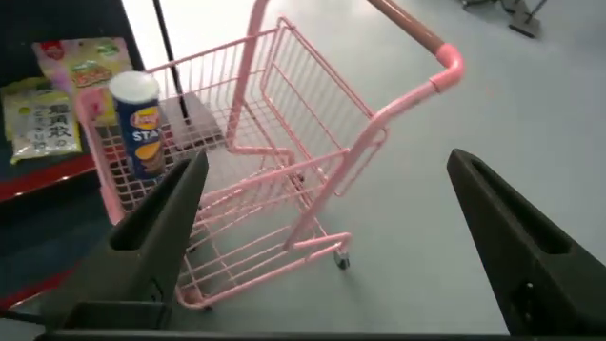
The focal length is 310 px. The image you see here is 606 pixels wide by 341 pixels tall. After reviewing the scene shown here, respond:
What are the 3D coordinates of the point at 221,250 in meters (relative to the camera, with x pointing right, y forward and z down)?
(-0.276, 1.066, 0.270)

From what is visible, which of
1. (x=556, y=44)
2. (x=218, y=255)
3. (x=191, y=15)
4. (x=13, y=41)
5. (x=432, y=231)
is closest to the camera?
(x=13, y=41)

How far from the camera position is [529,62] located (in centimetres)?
214.9

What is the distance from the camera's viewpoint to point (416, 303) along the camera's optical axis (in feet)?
3.782

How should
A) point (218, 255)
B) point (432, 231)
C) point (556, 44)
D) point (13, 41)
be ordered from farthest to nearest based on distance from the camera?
point (556, 44)
point (432, 231)
point (218, 255)
point (13, 41)

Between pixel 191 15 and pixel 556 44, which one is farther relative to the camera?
pixel 556 44

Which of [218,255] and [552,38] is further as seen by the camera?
[552,38]

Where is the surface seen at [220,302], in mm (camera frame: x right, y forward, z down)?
(-276, 1055, 443)

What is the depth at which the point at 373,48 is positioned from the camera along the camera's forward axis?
6.389ft

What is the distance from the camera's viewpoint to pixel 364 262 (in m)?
1.208

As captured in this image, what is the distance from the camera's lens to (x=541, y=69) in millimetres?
2132

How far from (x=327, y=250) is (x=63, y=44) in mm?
923

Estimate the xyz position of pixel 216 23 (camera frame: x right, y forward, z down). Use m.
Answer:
(-0.512, 1.872, -0.873)

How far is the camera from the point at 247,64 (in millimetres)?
747

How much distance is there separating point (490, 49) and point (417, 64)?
0.627 m

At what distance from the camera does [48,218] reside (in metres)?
1.005

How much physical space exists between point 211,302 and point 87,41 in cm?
78.1

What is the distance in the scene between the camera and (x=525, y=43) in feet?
7.446

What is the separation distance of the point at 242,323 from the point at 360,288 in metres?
0.432

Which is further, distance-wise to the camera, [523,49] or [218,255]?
[523,49]

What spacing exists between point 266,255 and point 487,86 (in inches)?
66.93

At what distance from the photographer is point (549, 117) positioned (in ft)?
6.126

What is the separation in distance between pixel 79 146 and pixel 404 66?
5.706 feet
